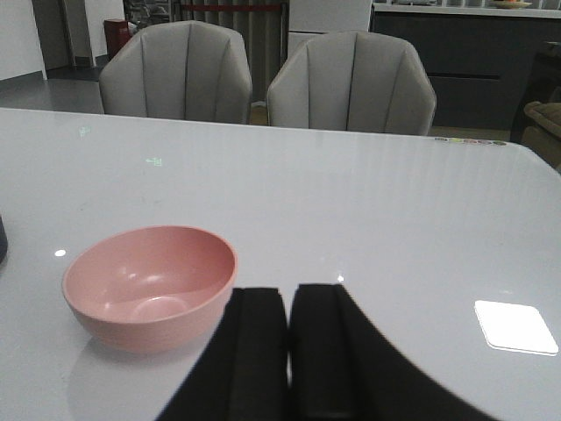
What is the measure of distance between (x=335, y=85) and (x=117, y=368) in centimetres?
112.5

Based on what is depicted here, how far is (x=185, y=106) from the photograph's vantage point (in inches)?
56.43

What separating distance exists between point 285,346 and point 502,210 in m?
0.592

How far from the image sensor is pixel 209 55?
1363mm

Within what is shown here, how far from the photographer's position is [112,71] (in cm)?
132.8

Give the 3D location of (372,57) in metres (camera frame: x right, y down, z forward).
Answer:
(0.279, -0.419, 1.274)

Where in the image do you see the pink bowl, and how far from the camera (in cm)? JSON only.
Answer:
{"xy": [149, 285], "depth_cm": 38.4}

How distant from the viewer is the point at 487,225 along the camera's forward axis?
1.807 feet

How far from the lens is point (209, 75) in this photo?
1.370 meters

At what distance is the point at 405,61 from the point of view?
4.032 ft

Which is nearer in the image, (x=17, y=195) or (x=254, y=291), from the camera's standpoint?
(x=254, y=291)

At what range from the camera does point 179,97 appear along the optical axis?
1423 mm

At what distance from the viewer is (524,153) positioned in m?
0.799

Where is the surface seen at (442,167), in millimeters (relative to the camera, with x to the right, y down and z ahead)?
(278, -56, 733)

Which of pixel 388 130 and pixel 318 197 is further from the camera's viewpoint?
pixel 388 130

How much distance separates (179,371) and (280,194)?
0.331 meters

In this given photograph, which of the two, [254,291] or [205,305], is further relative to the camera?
[205,305]

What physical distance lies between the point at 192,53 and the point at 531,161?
1035 millimetres
